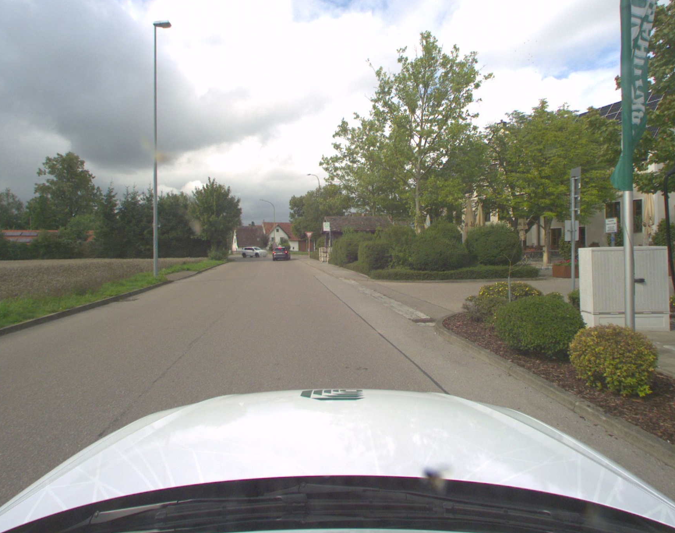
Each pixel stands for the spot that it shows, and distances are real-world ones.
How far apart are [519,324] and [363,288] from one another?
9.30 metres

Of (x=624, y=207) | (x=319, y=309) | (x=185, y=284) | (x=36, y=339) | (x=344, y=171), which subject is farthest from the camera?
(x=344, y=171)

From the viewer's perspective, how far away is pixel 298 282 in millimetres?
16394

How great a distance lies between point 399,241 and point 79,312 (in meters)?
11.6

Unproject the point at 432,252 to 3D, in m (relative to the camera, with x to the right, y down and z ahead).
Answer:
(3.76, -0.57, 15.10)

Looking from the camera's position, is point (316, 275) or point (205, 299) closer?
point (205, 299)

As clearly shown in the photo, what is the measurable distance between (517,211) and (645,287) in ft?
61.7

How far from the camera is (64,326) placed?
26.0 feet

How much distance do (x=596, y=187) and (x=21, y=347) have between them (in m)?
24.0

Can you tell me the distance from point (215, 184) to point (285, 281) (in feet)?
97.7

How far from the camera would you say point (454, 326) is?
6.71 meters

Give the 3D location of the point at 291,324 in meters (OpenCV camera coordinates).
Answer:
(-0.93, 1.14, 7.60)

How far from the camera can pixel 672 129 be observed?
8.30m

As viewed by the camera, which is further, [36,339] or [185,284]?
[185,284]

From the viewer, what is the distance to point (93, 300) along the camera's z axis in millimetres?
10983

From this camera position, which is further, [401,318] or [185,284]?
[185,284]

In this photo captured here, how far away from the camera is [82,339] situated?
668 centimetres

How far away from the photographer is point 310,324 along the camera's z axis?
25.0ft

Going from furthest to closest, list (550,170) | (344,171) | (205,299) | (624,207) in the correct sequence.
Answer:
1. (344,171)
2. (550,170)
3. (205,299)
4. (624,207)

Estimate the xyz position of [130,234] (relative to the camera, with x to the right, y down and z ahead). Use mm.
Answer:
(-23997, -3747, 42943)

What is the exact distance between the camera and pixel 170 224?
147 feet

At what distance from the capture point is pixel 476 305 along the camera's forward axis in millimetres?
7171

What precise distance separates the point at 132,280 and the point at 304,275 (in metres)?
8.20
